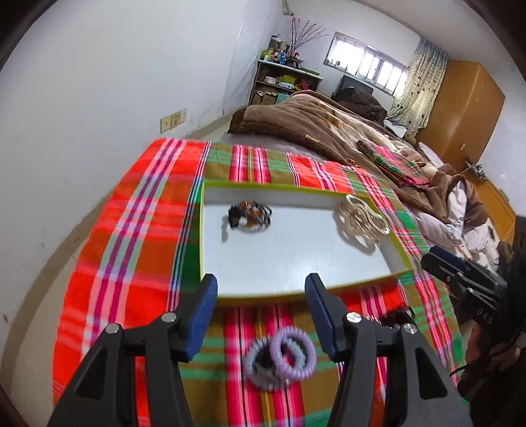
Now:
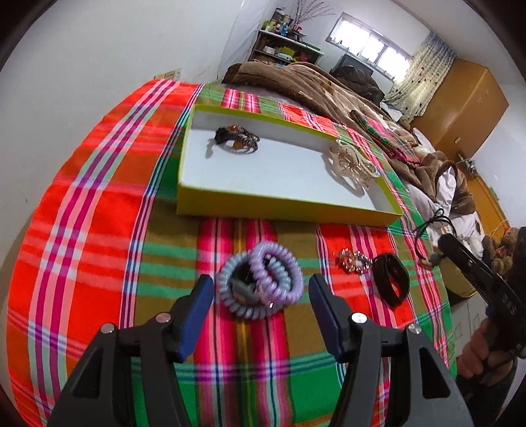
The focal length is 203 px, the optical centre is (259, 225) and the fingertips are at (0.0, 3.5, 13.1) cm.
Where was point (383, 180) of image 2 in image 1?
[394, 229]
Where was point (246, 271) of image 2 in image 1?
[267, 360]
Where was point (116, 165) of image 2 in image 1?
[137, 254]
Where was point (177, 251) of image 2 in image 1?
[206, 341]
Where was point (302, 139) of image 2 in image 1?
[313, 201]
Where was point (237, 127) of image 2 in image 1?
[249, 202]
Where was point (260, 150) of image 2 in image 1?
[273, 223]
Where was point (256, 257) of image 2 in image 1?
[275, 346]
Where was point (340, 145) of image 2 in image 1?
[350, 203]
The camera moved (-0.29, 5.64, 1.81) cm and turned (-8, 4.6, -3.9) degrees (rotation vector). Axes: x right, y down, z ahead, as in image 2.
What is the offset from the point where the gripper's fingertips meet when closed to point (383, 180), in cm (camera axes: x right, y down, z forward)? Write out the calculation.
Same point in image 1: (394, 229)
Lens distortion: too large to triangulate
Depth ≈ 26.4 cm
Right of the camera ≈ 19.1 cm
Down from the camera ≈ -6.9 cm
Offset = (right, down, depth) − fingertips = (19.1, -6.9, 26.4) − (0.0, 3.5, 13.1) = (19.1, -10.4, 13.3) cm
Between the fingers? no
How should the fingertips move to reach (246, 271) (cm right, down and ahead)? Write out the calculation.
Same point in image 1: (267, 360)
Lens distortion: too large to triangulate
Depth ≈ 13.7 cm
Right of the camera = (x − centre x) × depth / focal length = (246 − 259) × 13.7 / 203 = -0.9 cm
Down from the camera = (y − centre y) × depth / focal length = (271 − 225) × 13.7 / 203 = 3.1 cm
Offset = (right, down, depth) − fingertips = (-0.9, 3.1, 13.7) − (0.0, 3.5, 13.1) = (-0.9, -0.4, 0.6) cm
Between the fingers? maybe
